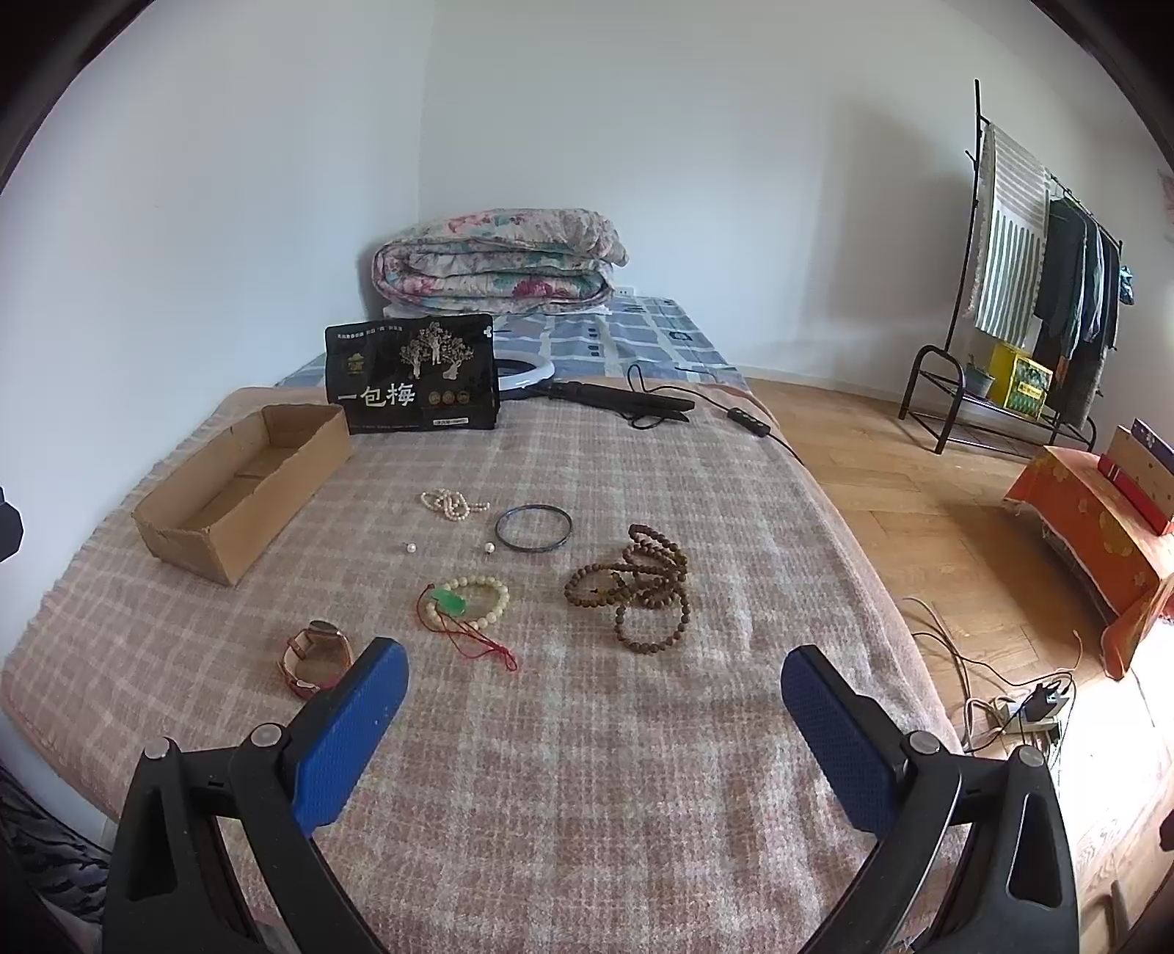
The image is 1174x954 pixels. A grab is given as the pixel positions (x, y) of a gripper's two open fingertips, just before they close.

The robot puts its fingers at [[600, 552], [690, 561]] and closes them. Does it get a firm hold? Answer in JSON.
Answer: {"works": false, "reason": "slips"}

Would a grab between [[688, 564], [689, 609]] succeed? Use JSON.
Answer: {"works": false, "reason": "too_narrow"}

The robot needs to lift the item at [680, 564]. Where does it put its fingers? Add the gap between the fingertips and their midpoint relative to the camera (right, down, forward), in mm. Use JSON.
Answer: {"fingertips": [[602, 608], [698, 614]], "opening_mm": 73, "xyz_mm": [45, 76, 329]}

